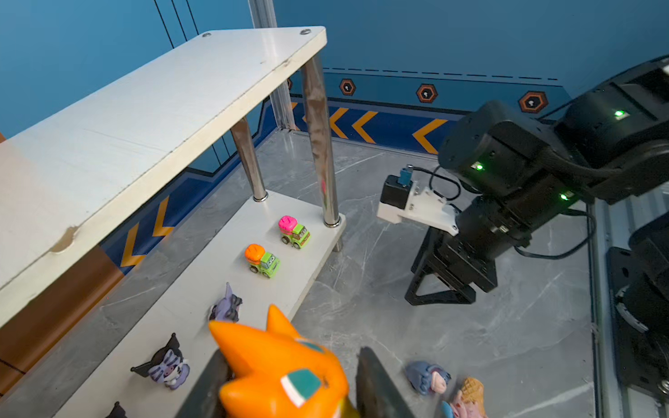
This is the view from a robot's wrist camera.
- est. distance the spot at pixel (101, 24) to the orange dragon seen at (283, 390): 61.6 centimeters
- estimated depth of the orange dragon seen at (283, 390): 7.3 centimeters
- camera-to-spot at pixel (146, 160) distance: 18.9 centimeters
- camera distance difference the spot at pixel (101, 24) vs the spot at pixel (73, 150): 22.9 centimeters
- the spot at pixel (182, 128) z-depth: 21.4 centimeters
- measured depth of the spot at pixel (226, 219): 64.8 centimeters
- true distance the spot at pixel (226, 219) to the spot at pixel (536, 312): 55.9 centimeters
- the spot at pixel (536, 312) distance from lens: 47.1 centimeters
